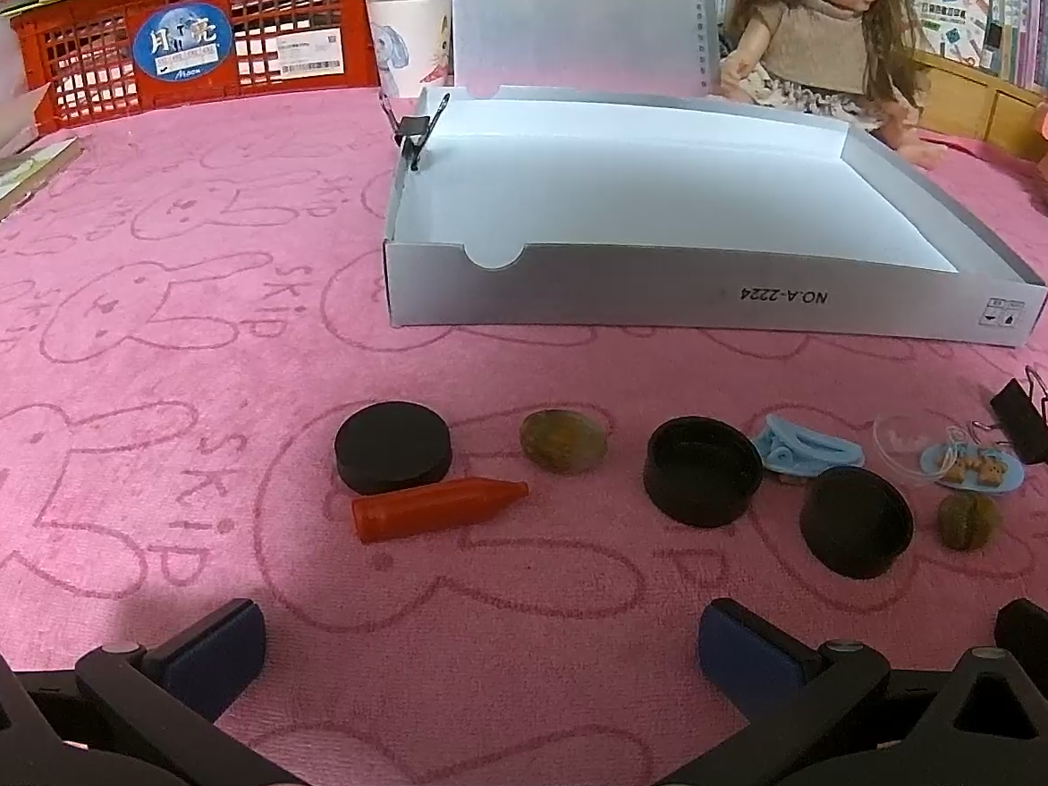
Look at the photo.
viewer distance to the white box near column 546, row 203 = 31.7 cm
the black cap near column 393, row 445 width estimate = 3.3 cm
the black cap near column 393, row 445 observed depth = 18.9 cm
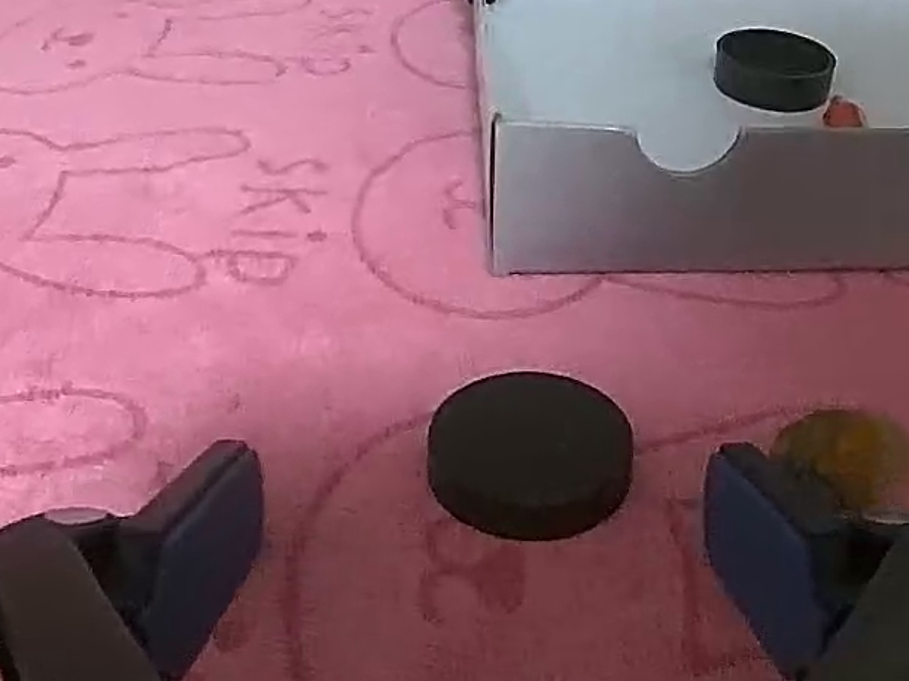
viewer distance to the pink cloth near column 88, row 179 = 26.3 cm
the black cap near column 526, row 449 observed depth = 17.4 cm
